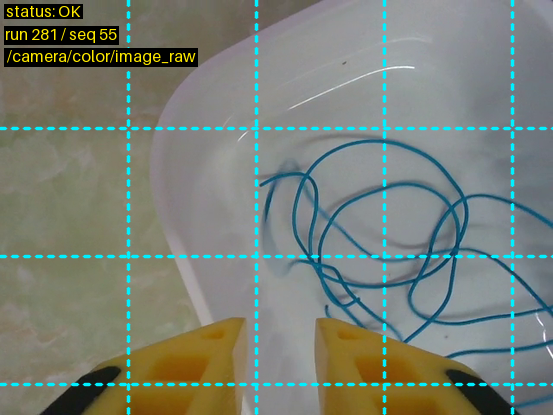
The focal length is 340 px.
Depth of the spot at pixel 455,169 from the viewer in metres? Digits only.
0.177
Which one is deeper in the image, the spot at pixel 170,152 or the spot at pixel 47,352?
spot at pixel 47,352
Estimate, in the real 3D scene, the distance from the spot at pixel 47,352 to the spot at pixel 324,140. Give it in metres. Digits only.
0.223
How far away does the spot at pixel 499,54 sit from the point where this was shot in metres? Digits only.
0.137
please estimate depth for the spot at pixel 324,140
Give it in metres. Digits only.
0.184
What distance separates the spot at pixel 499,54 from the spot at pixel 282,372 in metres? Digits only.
0.178
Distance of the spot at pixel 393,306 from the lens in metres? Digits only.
0.187
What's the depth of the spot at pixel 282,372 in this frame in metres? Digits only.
0.178
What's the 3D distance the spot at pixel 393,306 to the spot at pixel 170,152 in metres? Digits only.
0.142
